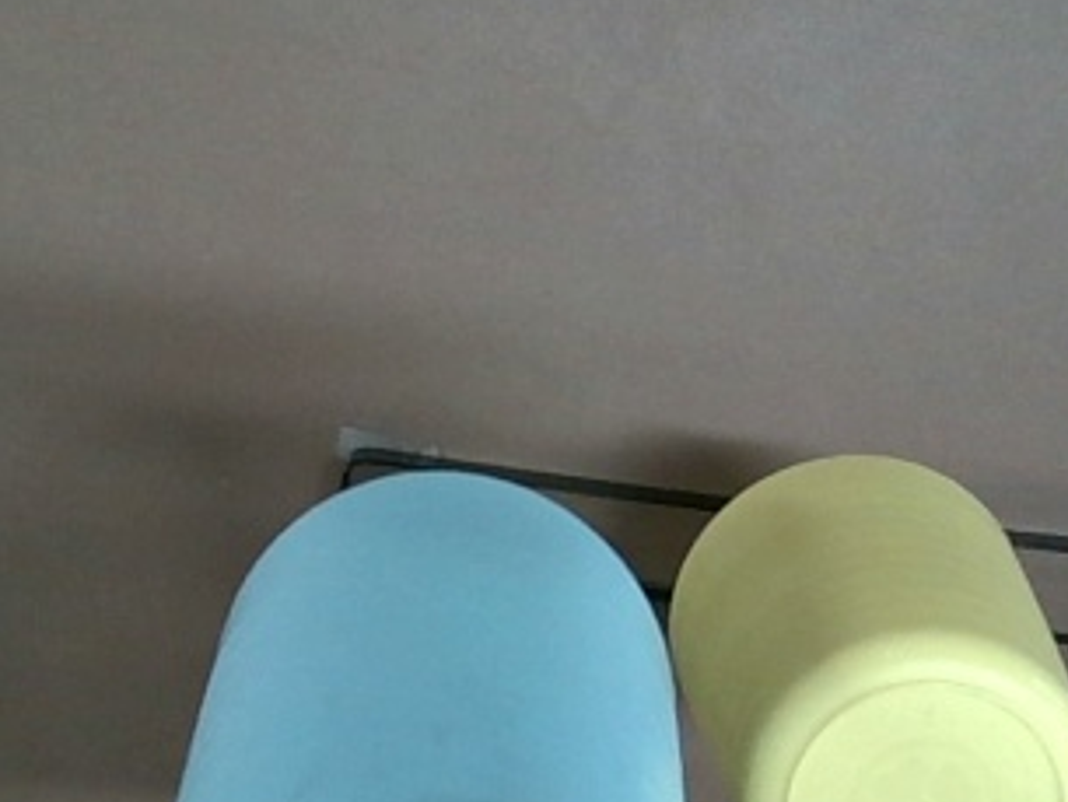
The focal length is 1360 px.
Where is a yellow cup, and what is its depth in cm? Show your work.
Pixel: (873, 681)
Edges: (729, 773), (1047, 634)
Size in pixels = √((1047 - 729)² + (773 - 634)²) = 347 px
Real size ≈ 5.8 cm
Depth = focal length · real size / size in pixels = 1360 · 5.8 / 347 = 22.7 cm
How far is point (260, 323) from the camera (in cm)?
35.4
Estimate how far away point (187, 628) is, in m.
0.372
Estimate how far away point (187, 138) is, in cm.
34.3
